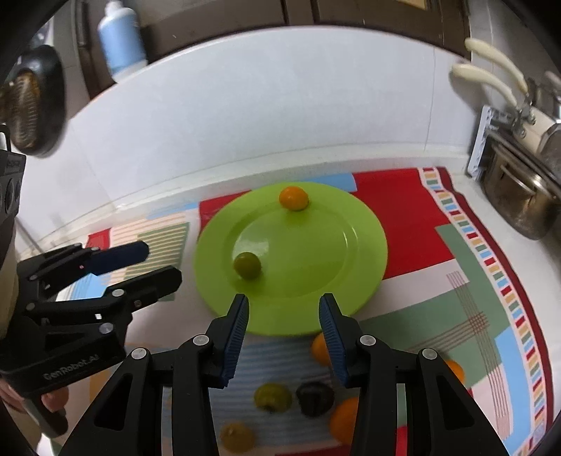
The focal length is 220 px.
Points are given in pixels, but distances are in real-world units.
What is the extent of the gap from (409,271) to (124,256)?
0.276m

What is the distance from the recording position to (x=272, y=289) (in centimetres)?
21.5

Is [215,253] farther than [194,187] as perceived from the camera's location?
No

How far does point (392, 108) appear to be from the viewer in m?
0.252

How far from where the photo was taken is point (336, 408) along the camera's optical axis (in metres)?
0.122

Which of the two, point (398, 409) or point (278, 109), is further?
point (278, 109)

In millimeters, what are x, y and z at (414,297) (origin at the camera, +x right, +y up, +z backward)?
(135, -58, -188)

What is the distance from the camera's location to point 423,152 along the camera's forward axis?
298mm

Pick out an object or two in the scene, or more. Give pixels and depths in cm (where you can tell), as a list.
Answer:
- dark purple-black fruit (315,398): 12.5 cm
- yellowish fruit (237,437)
- white tiled backsplash (245,116): 25.3 cm
- yellow-green fruit (272,396): 12.9 cm

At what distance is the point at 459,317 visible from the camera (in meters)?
0.159

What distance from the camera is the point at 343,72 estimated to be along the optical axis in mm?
214

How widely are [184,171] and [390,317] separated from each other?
336 millimetres

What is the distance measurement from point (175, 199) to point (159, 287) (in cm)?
25.0

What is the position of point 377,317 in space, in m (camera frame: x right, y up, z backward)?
(0.090, -0.072, -0.183)

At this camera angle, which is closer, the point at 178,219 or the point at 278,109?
the point at 278,109

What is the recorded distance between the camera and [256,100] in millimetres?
237

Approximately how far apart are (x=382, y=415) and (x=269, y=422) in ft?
0.461

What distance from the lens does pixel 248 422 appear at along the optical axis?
0.132 m
